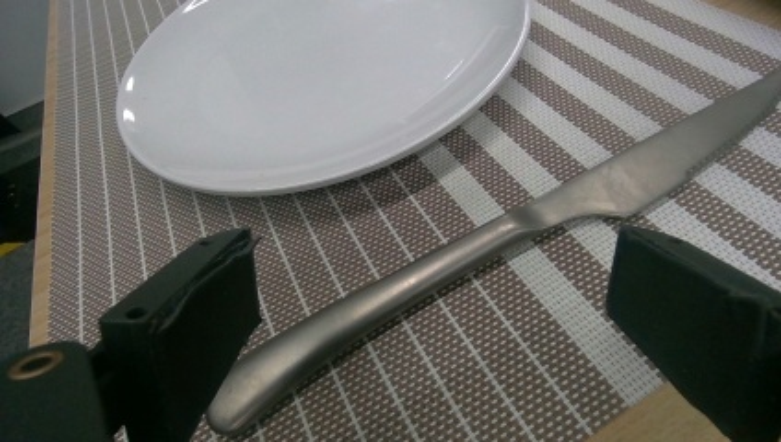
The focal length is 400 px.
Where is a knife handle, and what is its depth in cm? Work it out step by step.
Location: (288, 358)
Opposite edges: (207, 417), (510, 214)
Size in the image = √((510 − 207)² + (417 − 214)²) = 365 px
Actual size ≈ 11.0 cm
Distance = focal length × actual size / size in the image = 400 × 11.0 / 365 = 12.1 cm
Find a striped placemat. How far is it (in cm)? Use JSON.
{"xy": [509, 363], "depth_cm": 11.1}
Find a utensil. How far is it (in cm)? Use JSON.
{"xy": [610, 190], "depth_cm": 13.1}
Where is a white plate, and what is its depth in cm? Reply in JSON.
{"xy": [286, 93], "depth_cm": 19.1}
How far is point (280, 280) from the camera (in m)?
0.140
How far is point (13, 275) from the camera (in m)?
1.010
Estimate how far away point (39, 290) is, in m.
0.158
